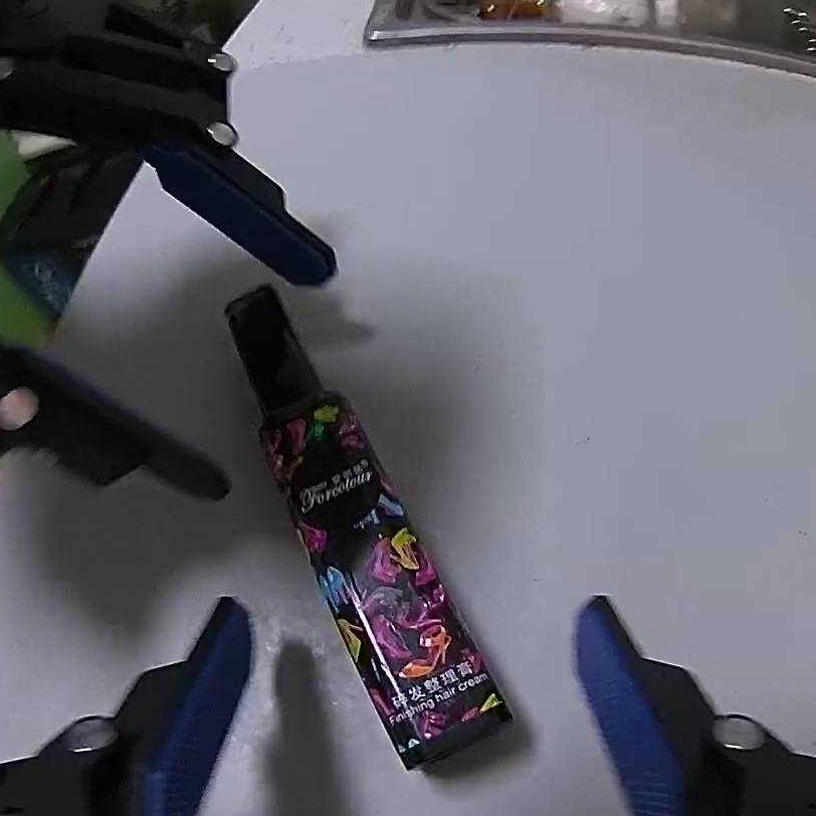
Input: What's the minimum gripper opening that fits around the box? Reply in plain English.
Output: Somewhere near 2.1 cm.
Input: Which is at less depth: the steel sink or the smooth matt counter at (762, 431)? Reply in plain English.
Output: It's the smooth matt counter.
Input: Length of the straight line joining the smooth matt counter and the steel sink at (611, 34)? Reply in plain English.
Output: That's roughly 23.9 cm.
